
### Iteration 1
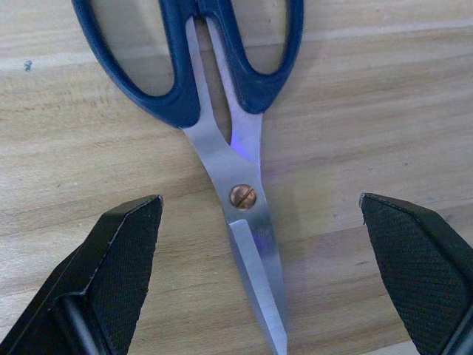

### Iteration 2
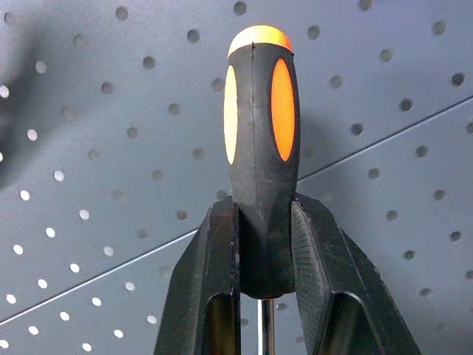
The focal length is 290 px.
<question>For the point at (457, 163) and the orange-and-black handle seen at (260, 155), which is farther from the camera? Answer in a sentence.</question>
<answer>Between the point at (457, 163) and the orange-and-black handle seen at (260, 155), the object deeper in the scene is the point at (457, 163).</answer>
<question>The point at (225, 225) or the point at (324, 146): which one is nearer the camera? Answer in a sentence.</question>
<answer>Of the point at (324, 146) and the point at (225, 225), the one nearer the lens is the point at (225, 225).</answer>
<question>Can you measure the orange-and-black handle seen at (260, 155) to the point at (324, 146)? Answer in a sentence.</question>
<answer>The actual distance between the orange-and-black handle seen at (260, 155) and the point at (324, 146) is close to 8.1 cm.</answer>
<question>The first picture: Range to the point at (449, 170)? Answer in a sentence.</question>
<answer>The estimated depth of the point at (449, 170) from the camera is 14.1 cm.</answer>
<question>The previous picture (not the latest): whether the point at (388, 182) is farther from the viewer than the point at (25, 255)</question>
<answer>Yes.</answer>
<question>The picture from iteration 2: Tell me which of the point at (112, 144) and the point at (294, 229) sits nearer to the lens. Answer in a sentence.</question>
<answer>Weighing the point at (112, 144) against the point at (294, 229) for camera distance, the nearer is the point at (294, 229).</answer>
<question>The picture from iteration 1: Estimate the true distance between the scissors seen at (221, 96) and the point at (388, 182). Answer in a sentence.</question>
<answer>The vector from the scissors seen at (221, 96) to the point at (388, 182) has a length of 8.7 cm.</answer>
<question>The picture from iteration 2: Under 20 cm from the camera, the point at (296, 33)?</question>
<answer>Yes.</answer>
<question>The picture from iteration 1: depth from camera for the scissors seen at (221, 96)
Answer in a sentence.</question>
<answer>The camera sees the scissors seen at (221, 96) at a depth of 11.7 cm.</answer>
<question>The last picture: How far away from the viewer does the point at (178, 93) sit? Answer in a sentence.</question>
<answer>The distance between the camera and the point at (178, 93) comes out to 15.3 cm.</answer>
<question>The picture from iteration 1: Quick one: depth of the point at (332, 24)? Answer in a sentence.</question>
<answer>Looking through the camera, the point at (332, 24) is about 12.5 cm away.</answer>
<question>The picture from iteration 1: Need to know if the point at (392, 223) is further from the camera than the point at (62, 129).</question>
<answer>No.</answer>
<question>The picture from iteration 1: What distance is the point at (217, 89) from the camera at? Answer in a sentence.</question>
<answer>The camera is separated from the point at (217, 89) by 11.7 cm.</answer>
